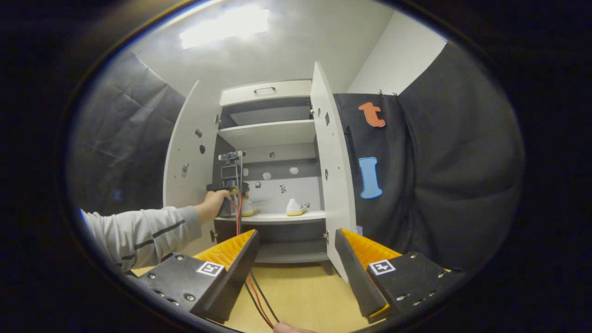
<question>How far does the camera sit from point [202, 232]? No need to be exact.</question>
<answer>Around 41 cm.</answer>
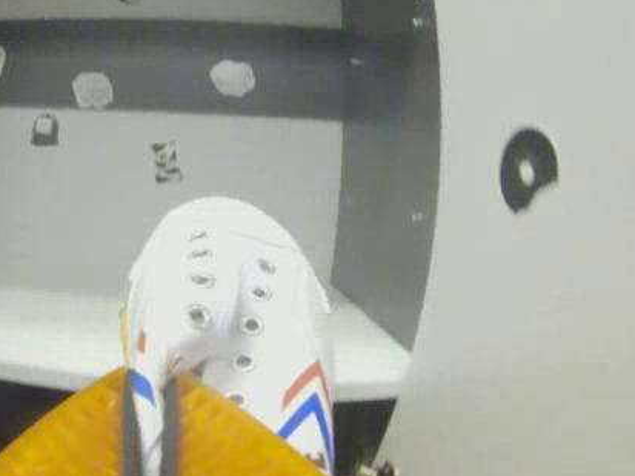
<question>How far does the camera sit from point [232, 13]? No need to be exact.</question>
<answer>Around 52 cm.</answer>
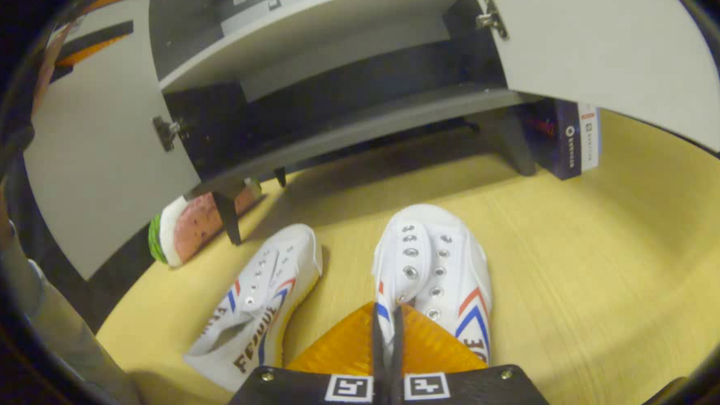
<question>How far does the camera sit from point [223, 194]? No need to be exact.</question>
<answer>Around 35 cm.</answer>
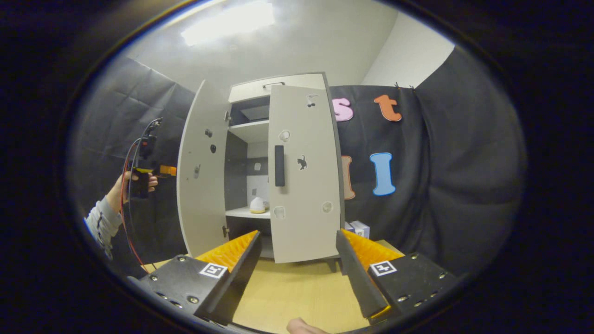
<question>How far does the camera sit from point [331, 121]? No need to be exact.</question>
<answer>Around 56 cm.</answer>
